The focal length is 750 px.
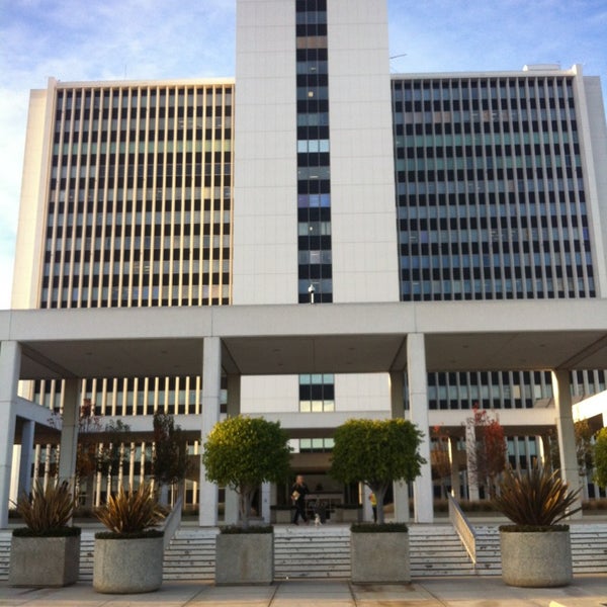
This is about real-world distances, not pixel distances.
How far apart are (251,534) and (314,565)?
3130mm

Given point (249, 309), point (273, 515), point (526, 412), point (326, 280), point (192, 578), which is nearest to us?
point (192, 578)

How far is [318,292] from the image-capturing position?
6444cm

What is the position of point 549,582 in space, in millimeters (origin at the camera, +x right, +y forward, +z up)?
(5138, 15602, -5813)

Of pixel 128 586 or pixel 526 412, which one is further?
pixel 526 412

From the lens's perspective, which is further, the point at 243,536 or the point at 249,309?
the point at 249,309

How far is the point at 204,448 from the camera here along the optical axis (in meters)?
20.4

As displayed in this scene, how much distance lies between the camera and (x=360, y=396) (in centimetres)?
6175

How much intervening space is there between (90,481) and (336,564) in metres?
30.4

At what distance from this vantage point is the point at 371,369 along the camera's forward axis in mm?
32594

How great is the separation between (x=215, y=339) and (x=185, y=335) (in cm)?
104

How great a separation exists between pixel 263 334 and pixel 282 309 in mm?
1084

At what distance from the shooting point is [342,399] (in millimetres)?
61531

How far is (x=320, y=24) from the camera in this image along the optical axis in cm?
7025

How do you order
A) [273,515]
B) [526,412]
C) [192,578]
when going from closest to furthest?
[192,578]
[273,515]
[526,412]

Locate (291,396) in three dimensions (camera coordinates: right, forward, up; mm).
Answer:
(-942, 60562, -7495)

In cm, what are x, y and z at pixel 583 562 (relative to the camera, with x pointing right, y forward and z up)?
(723, 1934, -671)

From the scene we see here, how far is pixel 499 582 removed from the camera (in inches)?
661

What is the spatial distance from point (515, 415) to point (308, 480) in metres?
22.2

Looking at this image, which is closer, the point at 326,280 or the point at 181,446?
the point at 181,446

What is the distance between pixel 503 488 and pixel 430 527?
570cm

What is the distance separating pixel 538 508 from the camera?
1623 cm

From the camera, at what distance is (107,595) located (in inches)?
603
